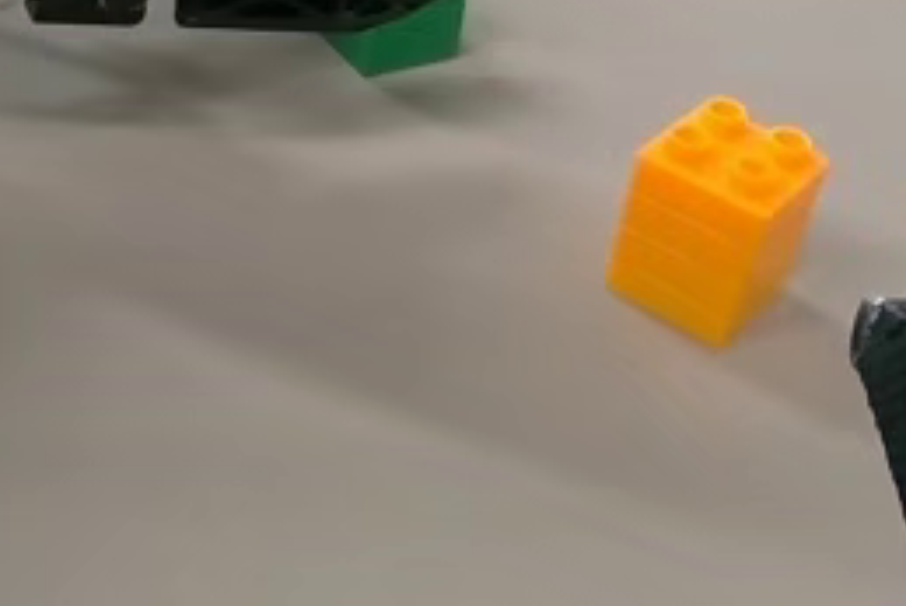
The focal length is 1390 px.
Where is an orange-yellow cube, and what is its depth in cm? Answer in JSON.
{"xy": [711, 215], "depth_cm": 28.5}
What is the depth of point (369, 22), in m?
0.359
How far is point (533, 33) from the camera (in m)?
0.401
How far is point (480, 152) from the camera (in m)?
0.350
